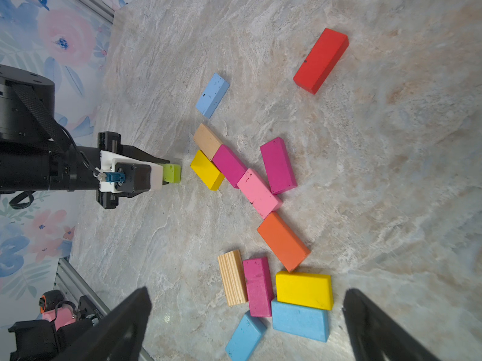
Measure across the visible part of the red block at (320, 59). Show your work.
Physical size: about 3.3 cm
Opposite edges: (310, 52), (333, 67)
Apparent size = sqrt((333 - 310)^2 + (67 - 52)^2) = 27 px
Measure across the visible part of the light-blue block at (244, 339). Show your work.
Physical size: about 3.1 cm
Opposite edges: (233, 333), (256, 346)
Apparent size = sqrt((256 - 233)^2 + (346 - 333)^2) = 26 px
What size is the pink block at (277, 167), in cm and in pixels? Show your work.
Physical size: about 6.3 cm
Opposite edges: (269, 141), (285, 191)
Apparent size = sqrt((285 - 269)^2 + (191 - 141)^2) = 52 px
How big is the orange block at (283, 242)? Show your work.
Physical size: about 6.0 cm
Opposite edges: (264, 220), (300, 262)
Apparent size = sqrt((300 - 264)^2 + (262 - 220)^2) = 55 px
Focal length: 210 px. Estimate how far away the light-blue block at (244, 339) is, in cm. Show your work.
Depth = focal length * physical size / apparent size = 210 * 3.1 / 26 = 25.0 cm
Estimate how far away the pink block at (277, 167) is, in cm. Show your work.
Depth = focal length * physical size / apparent size = 210 * 6.3 / 52 = 25.4 cm
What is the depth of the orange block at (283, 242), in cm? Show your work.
Depth = focal length * physical size / apparent size = 210 * 6.0 / 55 = 22.9 cm
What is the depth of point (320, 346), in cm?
21.7
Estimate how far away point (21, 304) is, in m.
0.574
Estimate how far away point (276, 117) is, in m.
0.279
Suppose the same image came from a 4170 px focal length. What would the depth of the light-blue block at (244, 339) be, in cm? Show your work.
Depth = focal length * physical size / apparent size = 4170 * 3.1 / 26 = 497.2 cm
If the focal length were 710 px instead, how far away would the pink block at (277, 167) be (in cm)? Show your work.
Depth = focal length * physical size / apparent size = 710 * 6.3 / 52 = 86.0 cm
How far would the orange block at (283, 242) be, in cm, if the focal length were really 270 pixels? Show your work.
Depth = focal length * physical size / apparent size = 270 * 6.0 / 55 = 29.5 cm
